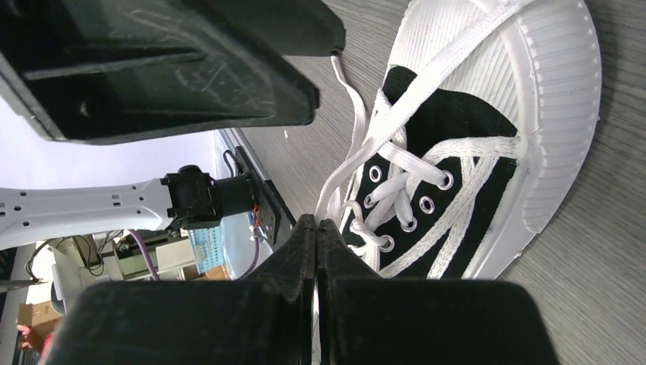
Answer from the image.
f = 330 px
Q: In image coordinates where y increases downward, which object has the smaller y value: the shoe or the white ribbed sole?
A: The white ribbed sole.
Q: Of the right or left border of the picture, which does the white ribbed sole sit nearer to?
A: Right.
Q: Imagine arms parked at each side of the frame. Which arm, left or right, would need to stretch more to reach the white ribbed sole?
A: Left.
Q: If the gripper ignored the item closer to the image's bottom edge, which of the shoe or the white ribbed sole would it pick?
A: The white ribbed sole.
